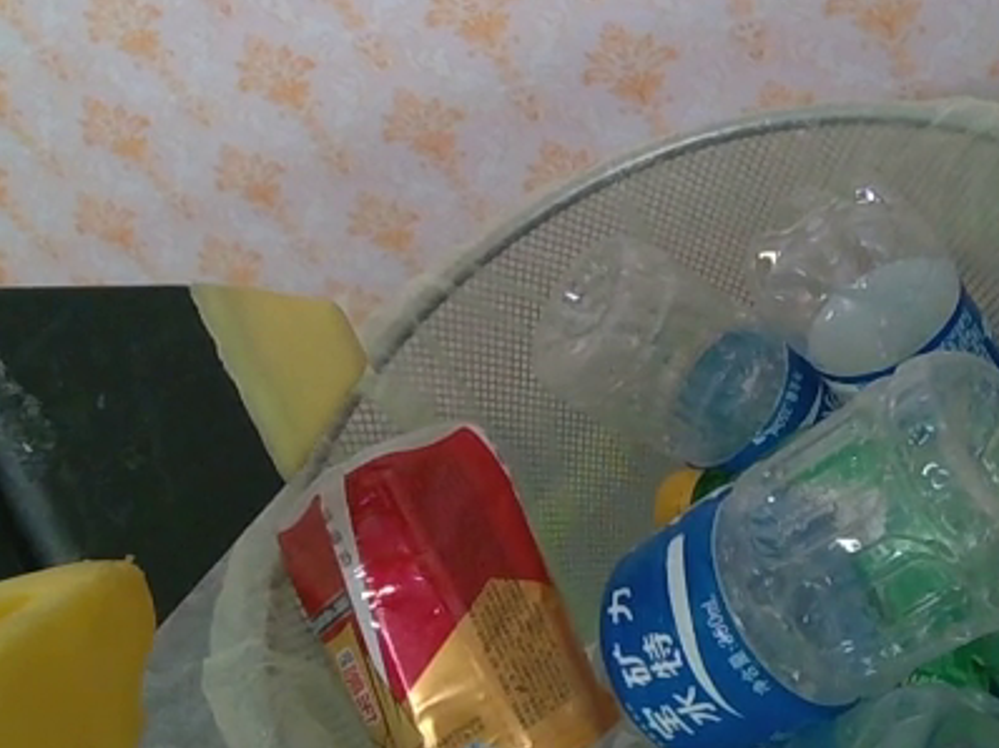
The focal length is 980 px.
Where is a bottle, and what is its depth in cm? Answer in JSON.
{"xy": [922, 525], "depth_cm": 20.9}
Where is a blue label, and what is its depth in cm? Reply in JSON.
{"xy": [689, 678], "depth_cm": 23.3}
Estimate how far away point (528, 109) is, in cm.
58.6
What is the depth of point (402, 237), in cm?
67.6
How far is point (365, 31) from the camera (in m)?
0.568
